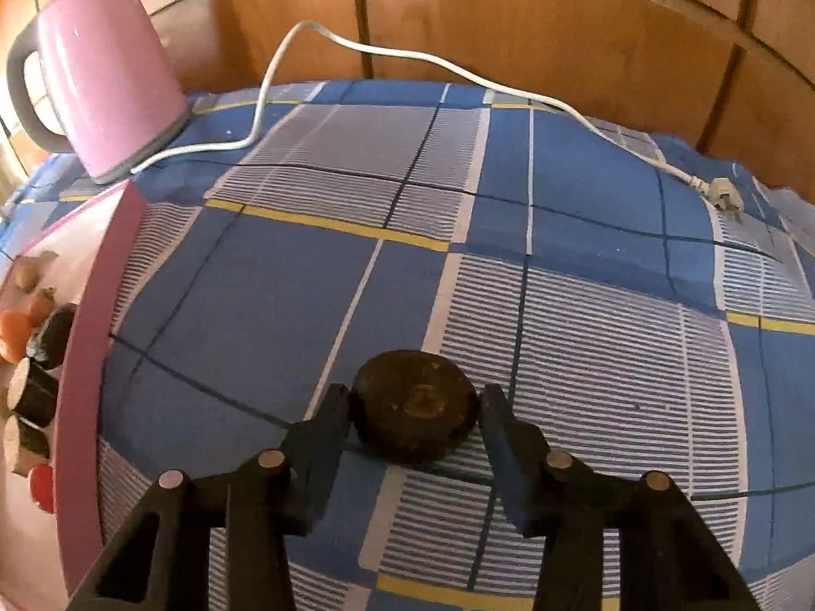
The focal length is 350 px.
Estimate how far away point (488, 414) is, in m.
0.102
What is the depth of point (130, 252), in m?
0.177
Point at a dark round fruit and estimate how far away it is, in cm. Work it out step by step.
Position in the image: (413, 403)
Opposite edges: (414, 350), (414, 463)
Size in the image = 463 - 350 = 113 px
Real size ~ 3.9 cm
Depth = focal length * real size / size in the image = 350 * 3.9 / 113 = 12.1 cm
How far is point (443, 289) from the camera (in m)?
0.162
